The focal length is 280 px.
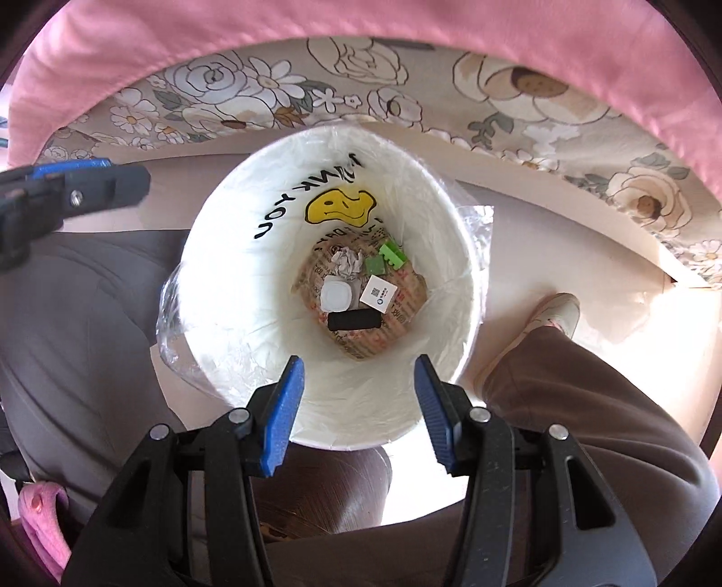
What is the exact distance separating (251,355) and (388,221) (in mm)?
219

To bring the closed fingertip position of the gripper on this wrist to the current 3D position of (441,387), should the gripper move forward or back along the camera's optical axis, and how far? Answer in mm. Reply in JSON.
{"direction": "back", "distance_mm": 37}

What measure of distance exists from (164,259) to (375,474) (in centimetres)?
43.2

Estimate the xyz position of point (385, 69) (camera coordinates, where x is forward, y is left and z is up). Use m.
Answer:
(0.126, -0.016, 0.137)

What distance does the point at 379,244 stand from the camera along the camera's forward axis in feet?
1.498

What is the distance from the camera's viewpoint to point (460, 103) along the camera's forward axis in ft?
0.433

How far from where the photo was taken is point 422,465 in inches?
20.14

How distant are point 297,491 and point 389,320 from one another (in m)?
0.299

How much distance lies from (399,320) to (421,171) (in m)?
0.308

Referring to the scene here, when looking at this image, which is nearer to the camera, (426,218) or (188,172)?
(426,218)

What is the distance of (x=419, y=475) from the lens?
0.514 meters

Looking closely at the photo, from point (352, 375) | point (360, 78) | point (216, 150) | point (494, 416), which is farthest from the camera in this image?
point (216, 150)

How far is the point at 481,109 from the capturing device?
0.420ft

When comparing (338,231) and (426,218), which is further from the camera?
(338,231)

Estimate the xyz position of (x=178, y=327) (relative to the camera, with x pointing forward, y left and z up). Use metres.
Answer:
(0.204, 0.157, -0.028)

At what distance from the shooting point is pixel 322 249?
452 mm

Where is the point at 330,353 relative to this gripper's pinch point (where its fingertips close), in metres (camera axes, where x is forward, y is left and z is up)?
(0.280, 0.043, -0.050)

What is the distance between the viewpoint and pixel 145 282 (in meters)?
0.240

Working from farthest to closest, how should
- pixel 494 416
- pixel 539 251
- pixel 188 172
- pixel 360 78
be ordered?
pixel 188 172
pixel 539 251
pixel 360 78
pixel 494 416

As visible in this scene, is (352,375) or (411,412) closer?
(411,412)

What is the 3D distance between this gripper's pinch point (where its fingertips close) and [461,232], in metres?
0.110

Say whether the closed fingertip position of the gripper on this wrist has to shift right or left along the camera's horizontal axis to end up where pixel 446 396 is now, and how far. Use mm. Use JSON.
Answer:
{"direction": "right", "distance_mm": 29}

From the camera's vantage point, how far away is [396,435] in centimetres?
18.0

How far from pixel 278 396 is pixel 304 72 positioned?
20.0 cm

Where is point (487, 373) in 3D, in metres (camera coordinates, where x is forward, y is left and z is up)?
(0.406, -0.212, -0.127)

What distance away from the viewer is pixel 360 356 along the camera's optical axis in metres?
0.431

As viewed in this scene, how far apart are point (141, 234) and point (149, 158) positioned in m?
0.538
